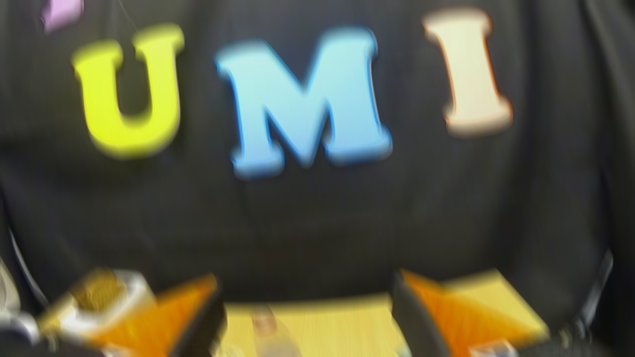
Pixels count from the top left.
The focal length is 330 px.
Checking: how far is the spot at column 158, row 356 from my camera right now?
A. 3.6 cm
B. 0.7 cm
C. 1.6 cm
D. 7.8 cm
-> D.
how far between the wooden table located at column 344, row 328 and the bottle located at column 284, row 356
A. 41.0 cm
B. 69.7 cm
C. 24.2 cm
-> C.
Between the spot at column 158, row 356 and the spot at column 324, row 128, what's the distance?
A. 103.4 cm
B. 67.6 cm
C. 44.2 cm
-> B.
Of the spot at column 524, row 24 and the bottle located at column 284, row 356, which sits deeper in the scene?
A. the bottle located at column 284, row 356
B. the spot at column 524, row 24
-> B.
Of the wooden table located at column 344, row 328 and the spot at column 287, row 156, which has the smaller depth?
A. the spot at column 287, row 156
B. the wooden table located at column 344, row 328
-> B.
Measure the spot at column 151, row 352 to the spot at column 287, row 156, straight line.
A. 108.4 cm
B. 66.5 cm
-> B.
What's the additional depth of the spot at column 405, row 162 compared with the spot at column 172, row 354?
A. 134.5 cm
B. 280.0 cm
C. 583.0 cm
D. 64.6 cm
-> D.
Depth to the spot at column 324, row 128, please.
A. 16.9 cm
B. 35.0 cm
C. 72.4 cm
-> C.
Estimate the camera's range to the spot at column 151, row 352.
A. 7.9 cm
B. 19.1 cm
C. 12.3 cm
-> A.
